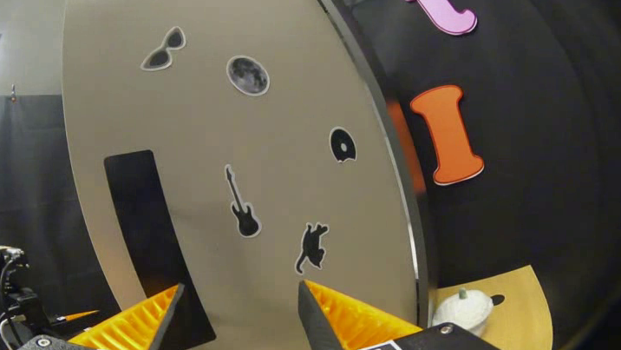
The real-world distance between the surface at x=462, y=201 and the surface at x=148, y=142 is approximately 0.765 m.
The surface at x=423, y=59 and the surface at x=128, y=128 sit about 0.765 m from each other.
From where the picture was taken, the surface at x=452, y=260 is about 0.711 m away.
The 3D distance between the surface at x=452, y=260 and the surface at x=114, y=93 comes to 0.869 m.
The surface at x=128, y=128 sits 0.131 m from the camera.
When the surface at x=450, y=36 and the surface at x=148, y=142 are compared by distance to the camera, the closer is the surface at x=148, y=142.
